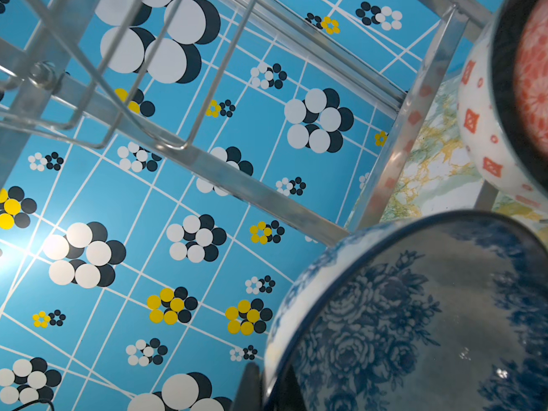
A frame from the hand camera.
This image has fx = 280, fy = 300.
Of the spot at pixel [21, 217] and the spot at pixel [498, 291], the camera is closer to the spot at pixel [498, 291].
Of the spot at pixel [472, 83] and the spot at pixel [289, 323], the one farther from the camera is the spot at pixel [472, 83].
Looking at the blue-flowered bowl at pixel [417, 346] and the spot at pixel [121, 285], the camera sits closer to the blue-flowered bowl at pixel [417, 346].
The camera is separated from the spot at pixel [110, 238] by 55.1 centimeters.
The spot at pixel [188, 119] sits 56.3 centimeters from the camera.
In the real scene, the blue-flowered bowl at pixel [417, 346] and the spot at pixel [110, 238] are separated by 57.9 centimeters, point to point.
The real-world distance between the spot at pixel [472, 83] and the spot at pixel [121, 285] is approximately 62.6 centimeters.
